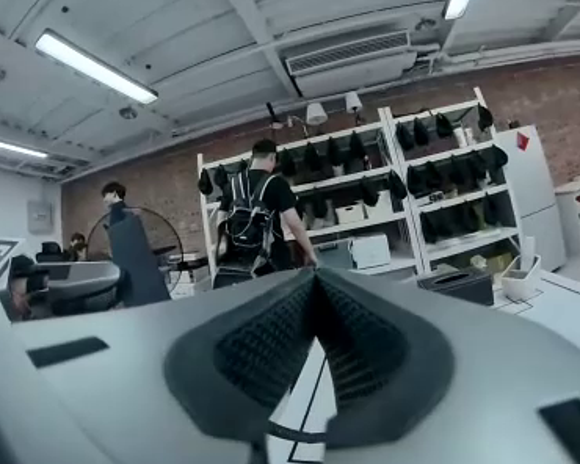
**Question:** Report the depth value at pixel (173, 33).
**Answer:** Roughly 1.58m.

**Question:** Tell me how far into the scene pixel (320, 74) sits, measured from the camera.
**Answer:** Roughly 2.14m.

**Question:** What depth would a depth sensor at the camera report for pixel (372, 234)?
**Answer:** Roughly 2.23m.

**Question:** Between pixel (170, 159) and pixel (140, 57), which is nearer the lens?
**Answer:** Pixel (140, 57).

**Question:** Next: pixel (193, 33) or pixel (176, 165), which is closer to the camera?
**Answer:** Pixel (193, 33).

